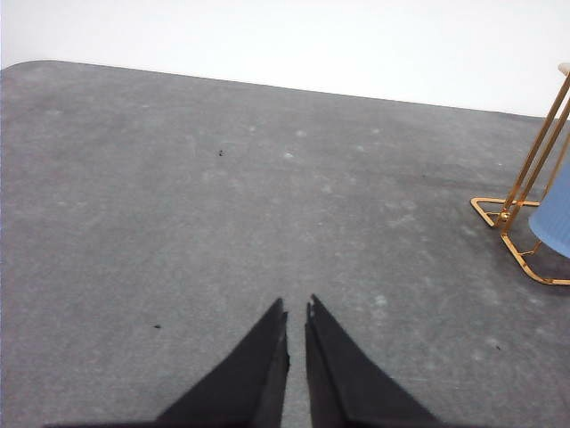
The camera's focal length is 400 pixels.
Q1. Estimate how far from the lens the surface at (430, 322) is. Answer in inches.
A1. 11.1 inches

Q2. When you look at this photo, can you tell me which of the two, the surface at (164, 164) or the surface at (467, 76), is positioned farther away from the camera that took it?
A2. the surface at (467, 76)

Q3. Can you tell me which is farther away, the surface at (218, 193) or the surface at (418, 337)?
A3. the surface at (218, 193)

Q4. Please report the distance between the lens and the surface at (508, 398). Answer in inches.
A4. 9.4 inches

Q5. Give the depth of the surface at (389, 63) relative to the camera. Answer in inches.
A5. 26.7 inches

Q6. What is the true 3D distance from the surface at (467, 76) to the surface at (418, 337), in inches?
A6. 22.3 inches

